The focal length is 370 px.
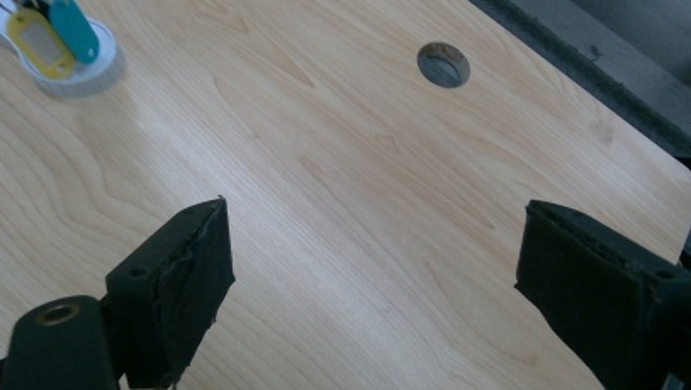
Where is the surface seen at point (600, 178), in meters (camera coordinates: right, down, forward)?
(0.218, -0.014, 0.315)

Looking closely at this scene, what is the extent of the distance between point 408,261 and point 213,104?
0.181 metres

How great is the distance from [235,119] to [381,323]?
175mm

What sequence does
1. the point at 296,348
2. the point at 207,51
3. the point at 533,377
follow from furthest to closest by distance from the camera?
the point at 207,51
the point at 533,377
the point at 296,348

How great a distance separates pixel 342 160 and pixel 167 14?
0.596 feet

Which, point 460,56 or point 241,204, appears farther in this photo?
point 460,56

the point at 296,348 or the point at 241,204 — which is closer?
the point at 296,348

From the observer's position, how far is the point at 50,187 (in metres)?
0.228

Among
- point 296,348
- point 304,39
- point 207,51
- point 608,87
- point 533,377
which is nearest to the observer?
point 296,348

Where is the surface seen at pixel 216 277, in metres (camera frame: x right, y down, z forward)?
(-0.031, 0.020, 0.088)

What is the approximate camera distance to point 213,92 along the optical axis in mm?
272

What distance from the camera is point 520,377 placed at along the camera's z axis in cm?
24.4

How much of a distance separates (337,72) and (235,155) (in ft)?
0.358

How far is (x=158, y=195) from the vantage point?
0.239m

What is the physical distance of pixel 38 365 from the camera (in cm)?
5.1

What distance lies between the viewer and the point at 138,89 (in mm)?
262

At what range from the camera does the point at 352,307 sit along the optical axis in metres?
0.238

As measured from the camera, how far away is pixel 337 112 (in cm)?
28.6

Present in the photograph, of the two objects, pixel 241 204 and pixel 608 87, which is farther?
pixel 608 87

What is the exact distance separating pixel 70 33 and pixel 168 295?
23.2cm

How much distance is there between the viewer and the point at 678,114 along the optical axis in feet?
4.140

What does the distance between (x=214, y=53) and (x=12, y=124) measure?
0.140 meters

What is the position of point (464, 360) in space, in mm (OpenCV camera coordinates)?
(78, 108, 241)
